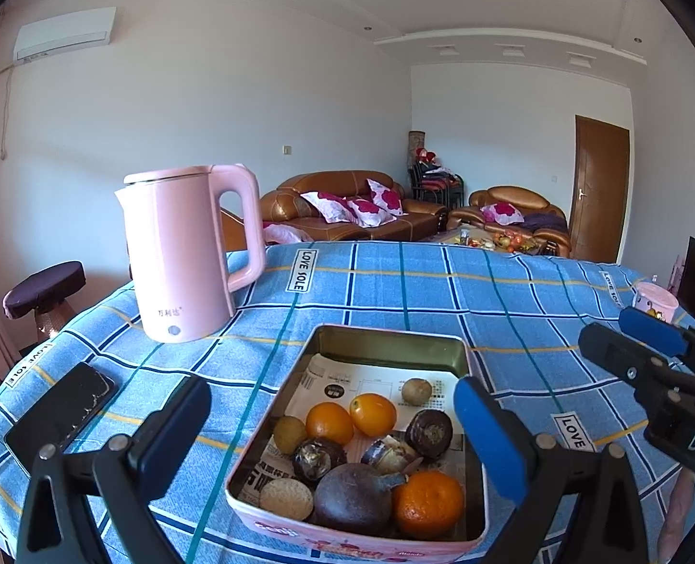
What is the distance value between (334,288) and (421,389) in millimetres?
225

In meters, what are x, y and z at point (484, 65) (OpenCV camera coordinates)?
(2.074, -3.218, 3.112)

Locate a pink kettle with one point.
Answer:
(187, 255)

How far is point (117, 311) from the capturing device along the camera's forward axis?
334mm

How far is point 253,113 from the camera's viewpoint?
2.202 m

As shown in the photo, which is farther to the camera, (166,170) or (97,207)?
(97,207)

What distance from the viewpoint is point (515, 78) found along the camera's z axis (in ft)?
9.634

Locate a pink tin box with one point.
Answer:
(387, 334)

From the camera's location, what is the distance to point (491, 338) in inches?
13.30

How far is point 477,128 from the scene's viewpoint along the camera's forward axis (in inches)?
140.37

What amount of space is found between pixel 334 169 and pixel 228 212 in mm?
2198

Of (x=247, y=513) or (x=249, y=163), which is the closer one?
(x=247, y=513)

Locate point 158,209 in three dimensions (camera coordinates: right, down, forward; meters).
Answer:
(-0.209, -0.085, 0.272)

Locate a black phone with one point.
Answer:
(58, 411)

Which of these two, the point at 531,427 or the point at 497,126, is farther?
the point at 497,126

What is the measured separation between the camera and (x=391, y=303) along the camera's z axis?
40.5cm

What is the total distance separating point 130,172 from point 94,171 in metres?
0.285

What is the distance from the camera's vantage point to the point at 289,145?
2.613m

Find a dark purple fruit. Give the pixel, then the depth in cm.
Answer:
[352,498], 12.3 cm

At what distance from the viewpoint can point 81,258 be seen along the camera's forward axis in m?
1.402

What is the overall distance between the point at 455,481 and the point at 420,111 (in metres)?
4.888
